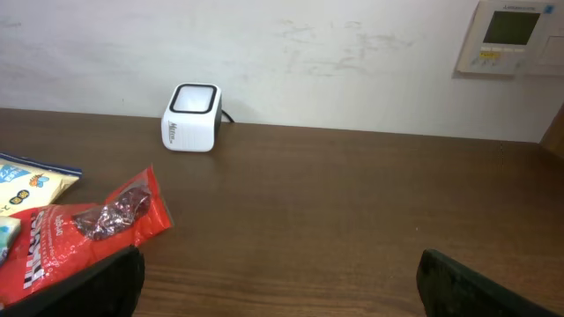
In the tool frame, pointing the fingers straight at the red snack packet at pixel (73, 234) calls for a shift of 20cm to the left and 11cm down.
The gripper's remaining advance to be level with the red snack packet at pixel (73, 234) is 14cm.
